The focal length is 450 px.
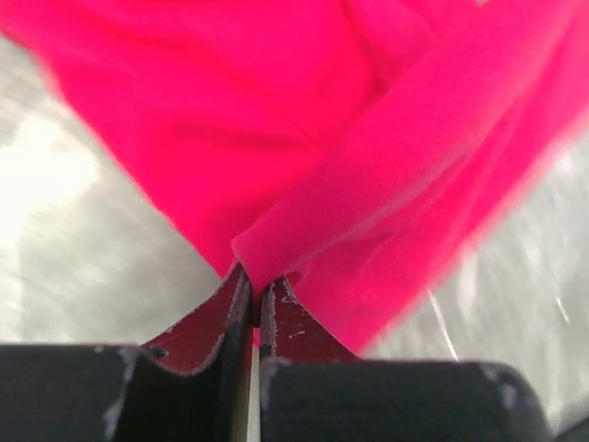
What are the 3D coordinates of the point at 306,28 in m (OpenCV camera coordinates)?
(0.006, -0.104, 0.243)

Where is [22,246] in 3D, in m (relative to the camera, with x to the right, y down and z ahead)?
(-0.127, 0.012, 0.205)

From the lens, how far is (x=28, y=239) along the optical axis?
0.20 metres

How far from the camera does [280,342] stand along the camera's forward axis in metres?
0.08

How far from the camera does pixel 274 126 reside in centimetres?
23.3

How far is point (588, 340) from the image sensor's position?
12.72 inches

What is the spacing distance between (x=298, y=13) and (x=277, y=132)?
0.07 meters

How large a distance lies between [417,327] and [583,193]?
16.0 centimetres

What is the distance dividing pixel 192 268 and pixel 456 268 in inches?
6.39

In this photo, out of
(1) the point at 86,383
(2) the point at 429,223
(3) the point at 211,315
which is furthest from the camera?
(2) the point at 429,223

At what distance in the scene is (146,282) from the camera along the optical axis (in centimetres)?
22.3

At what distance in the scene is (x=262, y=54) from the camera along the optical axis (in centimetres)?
23.2

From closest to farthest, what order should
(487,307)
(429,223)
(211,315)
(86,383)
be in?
(86,383) → (211,315) → (429,223) → (487,307)

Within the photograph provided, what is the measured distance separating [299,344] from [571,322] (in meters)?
0.31

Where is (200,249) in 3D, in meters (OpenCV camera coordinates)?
(-0.048, 0.014, 0.228)

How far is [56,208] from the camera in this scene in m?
0.21

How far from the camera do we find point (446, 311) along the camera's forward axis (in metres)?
0.28

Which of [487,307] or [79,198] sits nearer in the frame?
[79,198]

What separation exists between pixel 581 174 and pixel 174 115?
0.919 ft

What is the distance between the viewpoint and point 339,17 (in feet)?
0.82

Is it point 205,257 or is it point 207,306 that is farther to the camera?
point 205,257

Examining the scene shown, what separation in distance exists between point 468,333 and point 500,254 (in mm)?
55

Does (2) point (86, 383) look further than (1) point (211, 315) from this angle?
No
